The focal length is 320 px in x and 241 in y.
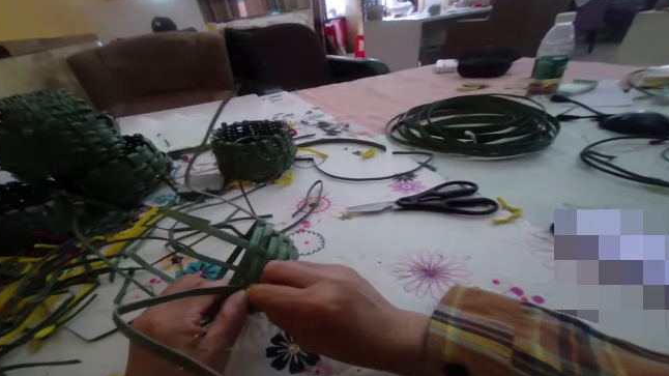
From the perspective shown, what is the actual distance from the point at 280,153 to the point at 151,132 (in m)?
0.49

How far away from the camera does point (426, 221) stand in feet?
1.43

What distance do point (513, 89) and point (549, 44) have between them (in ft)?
0.53

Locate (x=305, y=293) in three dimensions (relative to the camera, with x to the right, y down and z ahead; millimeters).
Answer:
(-20, 90, 204)

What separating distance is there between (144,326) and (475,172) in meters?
0.53

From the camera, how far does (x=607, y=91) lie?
84.6cm

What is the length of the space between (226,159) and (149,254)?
0.771ft

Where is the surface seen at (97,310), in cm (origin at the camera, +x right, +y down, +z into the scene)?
(-26.9, 18.4, 33.1)

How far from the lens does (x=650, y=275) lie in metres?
0.36

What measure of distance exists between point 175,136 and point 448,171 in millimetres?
653

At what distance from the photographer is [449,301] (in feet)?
0.89

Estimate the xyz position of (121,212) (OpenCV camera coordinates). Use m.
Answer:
(-0.371, 0.057, 0.521)

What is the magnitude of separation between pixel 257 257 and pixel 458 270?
0.23 metres

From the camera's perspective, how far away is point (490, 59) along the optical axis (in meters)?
1.08

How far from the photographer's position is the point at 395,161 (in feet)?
1.97

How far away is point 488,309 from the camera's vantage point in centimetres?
26.4

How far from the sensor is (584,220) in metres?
0.39

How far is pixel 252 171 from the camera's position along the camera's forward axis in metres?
0.55
